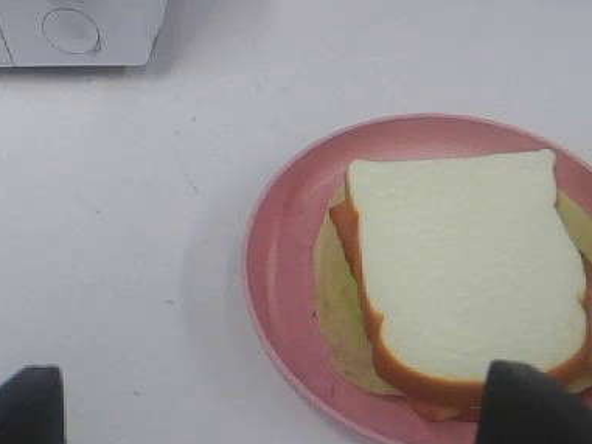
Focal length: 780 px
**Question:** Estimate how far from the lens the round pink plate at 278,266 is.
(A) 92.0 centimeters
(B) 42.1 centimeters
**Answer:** (B)

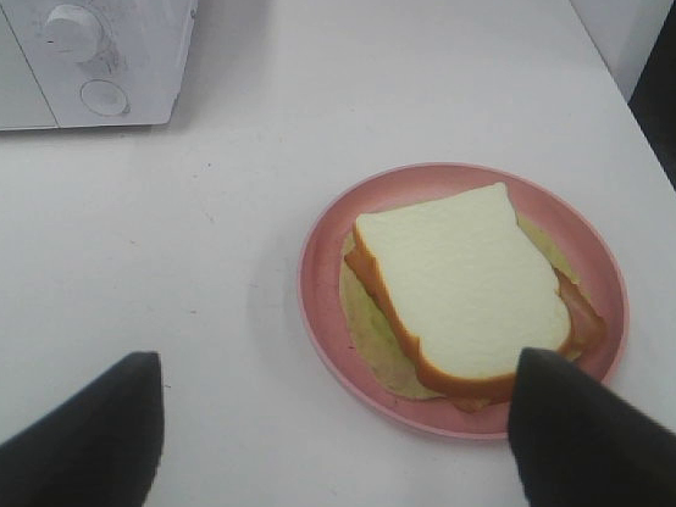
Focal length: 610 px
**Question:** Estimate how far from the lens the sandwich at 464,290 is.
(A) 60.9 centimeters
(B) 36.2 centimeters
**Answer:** (B)

